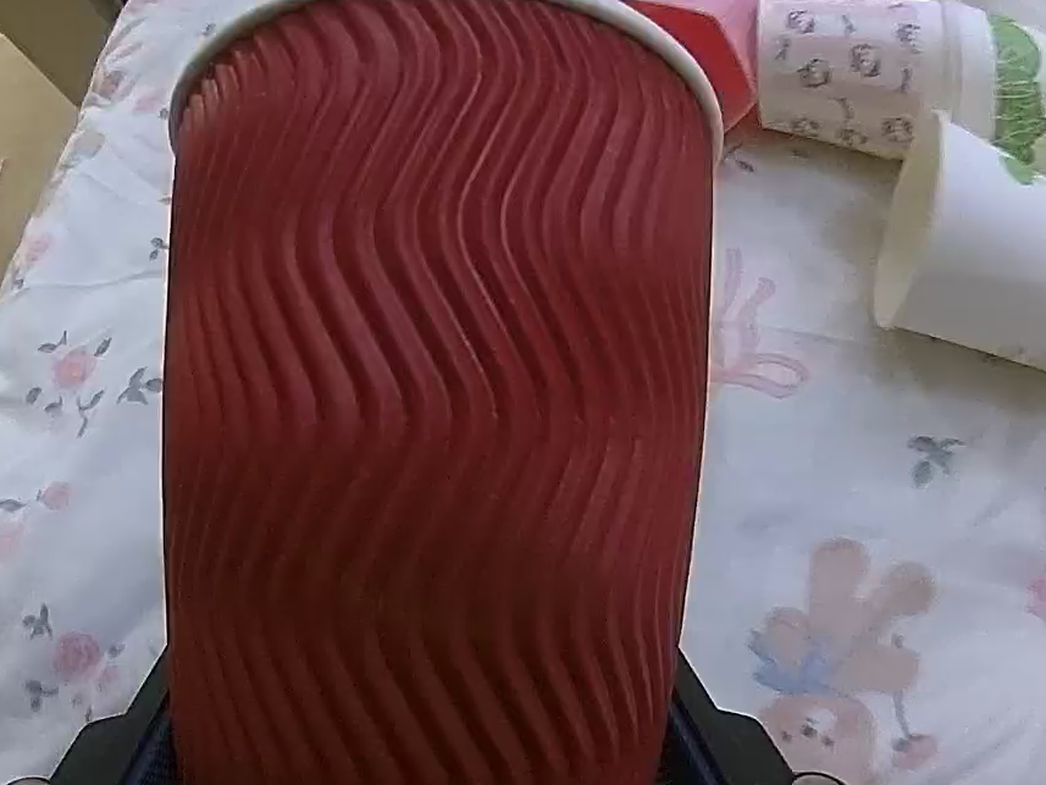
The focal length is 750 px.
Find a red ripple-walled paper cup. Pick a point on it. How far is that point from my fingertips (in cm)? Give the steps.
Where the fingertips would meet: at (425, 661), depth: about 12.9 cm
Red ripple-walled paper cup: at (447, 180), depth: about 7.0 cm
Forward = object depth - fingertip depth = 7.0 - 12.9 = -5.9 cm
Right of the fingertips: about 0.2 cm
Down from the fingertips: about -6.3 cm
Distance = sqrt(forward^2 + right^2 + down^2) = sqrt((-5.9)^2 + 0.2^2 + (-6.3)^2) = 8.6 cm
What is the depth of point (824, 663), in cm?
18.1
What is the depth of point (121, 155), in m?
0.352
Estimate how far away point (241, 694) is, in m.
0.076
